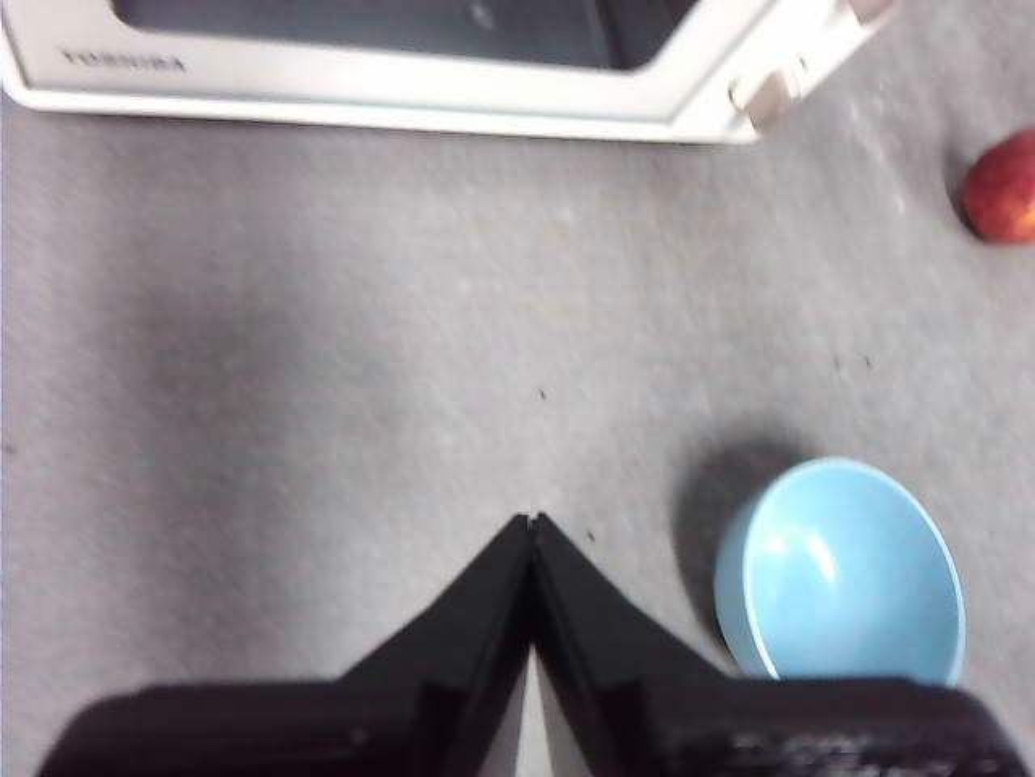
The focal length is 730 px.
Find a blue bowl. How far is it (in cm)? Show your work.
Pixel: (841, 575)
Edges: (716, 563), (956, 574)
Span in the image = sqrt((956 - 716)^2 + (574 - 563)^2) = 240 px
Physical span: about 11.8 cm
Distance = focal length * physical span / span in the image = 730 * 11.8 / 240 = 35.9 cm
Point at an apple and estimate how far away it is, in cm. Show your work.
Pixel: (1006, 186)
Edges: (998, 144), (998, 242)
Span in the image = 242 - 144 = 98 px
Physical span: about 6.7 cm
Distance = focal length * physical span / span in the image = 730 * 6.7 / 98 = 49.9 cm
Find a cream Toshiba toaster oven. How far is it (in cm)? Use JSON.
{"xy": [405, 73], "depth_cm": 31.8}
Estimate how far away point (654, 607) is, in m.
0.349
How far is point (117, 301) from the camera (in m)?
0.305
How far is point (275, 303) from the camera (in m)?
0.328
